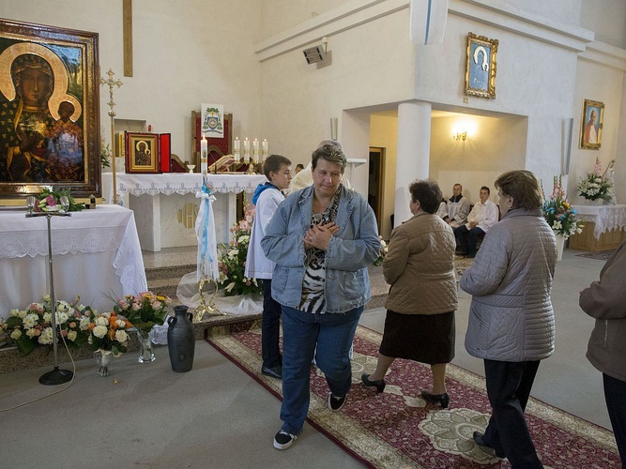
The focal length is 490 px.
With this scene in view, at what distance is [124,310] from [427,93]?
5.58m

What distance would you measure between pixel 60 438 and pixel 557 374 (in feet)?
12.2

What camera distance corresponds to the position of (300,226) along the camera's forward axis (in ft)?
8.73

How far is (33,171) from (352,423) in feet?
11.9

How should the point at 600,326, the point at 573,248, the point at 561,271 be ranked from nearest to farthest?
the point at 600,326
the point at 561,271
the point at 573,248

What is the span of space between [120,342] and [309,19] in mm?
7711

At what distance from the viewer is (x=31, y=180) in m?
4.52

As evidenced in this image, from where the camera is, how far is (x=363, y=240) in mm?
2666

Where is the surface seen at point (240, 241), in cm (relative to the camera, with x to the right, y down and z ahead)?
(-81, 8, 550)

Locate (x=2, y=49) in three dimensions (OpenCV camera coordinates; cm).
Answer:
(-265, -158, 414)

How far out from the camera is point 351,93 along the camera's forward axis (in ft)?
27.9

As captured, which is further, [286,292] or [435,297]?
[435,297]

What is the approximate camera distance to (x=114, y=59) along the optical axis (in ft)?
30.7

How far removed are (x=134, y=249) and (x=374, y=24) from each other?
571cm

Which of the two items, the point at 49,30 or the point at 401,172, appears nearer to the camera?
the point at 49,30

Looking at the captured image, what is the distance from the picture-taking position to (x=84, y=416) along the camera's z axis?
315cm

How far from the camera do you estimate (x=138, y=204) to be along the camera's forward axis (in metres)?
7.03

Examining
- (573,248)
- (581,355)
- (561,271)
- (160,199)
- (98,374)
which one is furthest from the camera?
(573,248)

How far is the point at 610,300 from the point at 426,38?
157 inches

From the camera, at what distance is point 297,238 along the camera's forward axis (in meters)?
2.61

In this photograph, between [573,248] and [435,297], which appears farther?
[573,248]

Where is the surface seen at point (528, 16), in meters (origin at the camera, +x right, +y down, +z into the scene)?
(3.73, -3.78, 8.57)

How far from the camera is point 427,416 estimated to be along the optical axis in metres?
3.23
